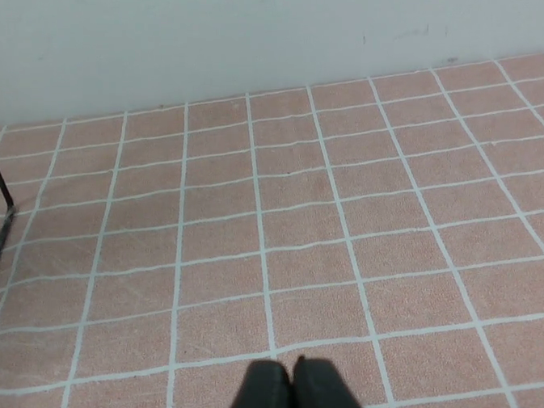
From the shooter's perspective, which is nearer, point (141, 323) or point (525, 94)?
point (141, 323)

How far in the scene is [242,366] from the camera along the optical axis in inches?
13.41

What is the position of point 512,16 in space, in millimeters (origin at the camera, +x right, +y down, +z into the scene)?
(183, -143, 569)

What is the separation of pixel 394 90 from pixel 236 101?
0.12 m

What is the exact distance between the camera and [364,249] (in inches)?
15.91

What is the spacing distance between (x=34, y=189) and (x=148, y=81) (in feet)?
0.45

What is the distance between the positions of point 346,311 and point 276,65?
0.901 feet

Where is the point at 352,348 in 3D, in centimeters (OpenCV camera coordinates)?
(3.7, 6.8, 34.3)

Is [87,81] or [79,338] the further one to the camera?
[87,81]

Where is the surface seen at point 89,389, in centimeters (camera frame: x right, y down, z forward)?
(-8.5, 8.7, 33.9)

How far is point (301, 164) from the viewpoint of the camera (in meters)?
0.49

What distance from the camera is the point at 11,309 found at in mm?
395

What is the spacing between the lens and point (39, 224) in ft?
1.52

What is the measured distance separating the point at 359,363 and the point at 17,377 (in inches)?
6.44

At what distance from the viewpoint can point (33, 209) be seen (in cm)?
47.7

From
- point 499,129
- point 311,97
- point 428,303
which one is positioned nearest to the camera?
point 428,303

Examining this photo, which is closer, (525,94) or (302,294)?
(302,294)

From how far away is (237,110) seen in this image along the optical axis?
22.18 inches

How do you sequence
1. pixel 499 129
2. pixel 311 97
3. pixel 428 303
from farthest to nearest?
pixel 311 97 > pixel 499 129 > pixel 428 303

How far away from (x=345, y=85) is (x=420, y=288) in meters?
0.25

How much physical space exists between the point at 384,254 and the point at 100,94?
29.6 cm

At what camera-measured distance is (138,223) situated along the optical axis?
0.45 meters

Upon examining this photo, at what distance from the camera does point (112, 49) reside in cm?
56.5
